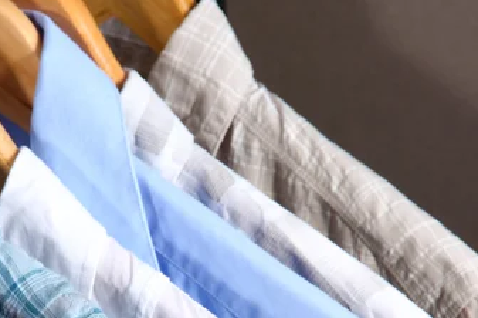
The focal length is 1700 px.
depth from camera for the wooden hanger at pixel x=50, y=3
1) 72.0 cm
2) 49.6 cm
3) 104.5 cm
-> 3
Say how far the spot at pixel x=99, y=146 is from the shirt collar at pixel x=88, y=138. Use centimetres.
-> 1.0 cm.
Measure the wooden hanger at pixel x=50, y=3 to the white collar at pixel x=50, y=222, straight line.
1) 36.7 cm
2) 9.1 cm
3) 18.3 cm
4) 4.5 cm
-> 3
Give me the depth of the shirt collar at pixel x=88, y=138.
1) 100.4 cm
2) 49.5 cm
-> 1
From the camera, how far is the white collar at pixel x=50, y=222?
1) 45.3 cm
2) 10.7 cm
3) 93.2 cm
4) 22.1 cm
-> 3
